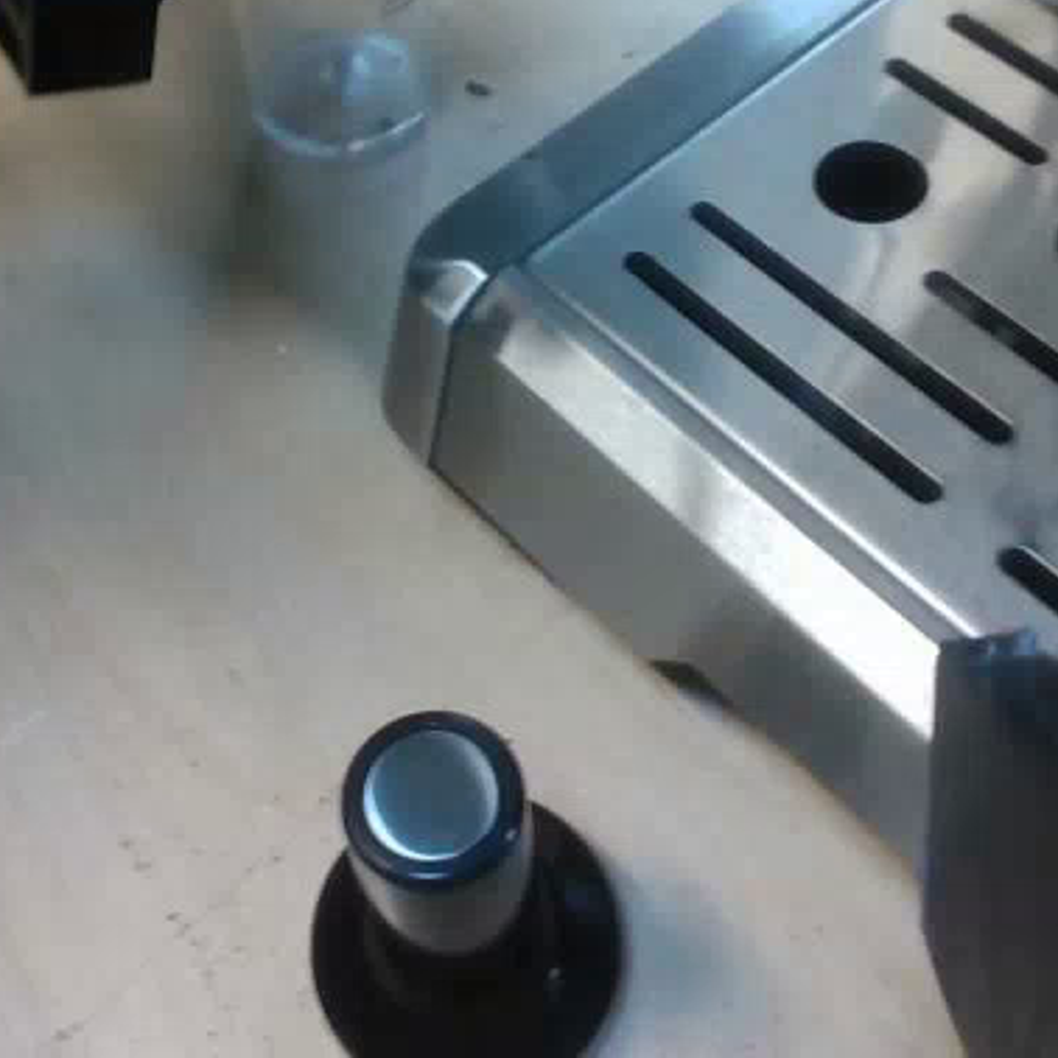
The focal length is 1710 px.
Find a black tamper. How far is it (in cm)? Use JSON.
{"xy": [466, 919], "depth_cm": 23.3}
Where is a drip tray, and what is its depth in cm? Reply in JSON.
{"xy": [888, 373], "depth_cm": 26.9}
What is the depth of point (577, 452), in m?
0.28
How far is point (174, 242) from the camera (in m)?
0.38
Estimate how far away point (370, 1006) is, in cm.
26.8
